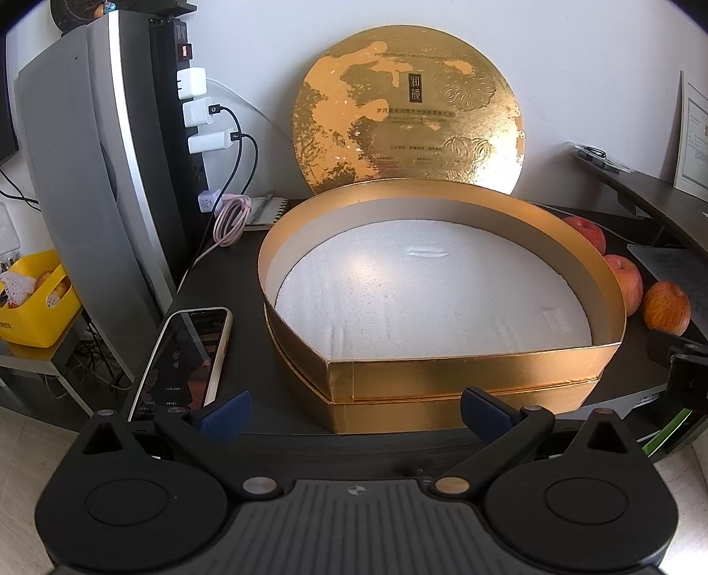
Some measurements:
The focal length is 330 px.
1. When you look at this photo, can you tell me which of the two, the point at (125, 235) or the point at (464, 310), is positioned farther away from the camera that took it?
The point at (125, 235).
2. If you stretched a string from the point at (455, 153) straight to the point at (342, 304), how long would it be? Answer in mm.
Roughly 298 mm.
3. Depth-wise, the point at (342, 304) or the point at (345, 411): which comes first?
The point at (345, 411).
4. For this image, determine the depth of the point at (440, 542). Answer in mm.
Roughly 43 mm.
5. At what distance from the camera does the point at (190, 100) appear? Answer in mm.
Roughly 368 mm.
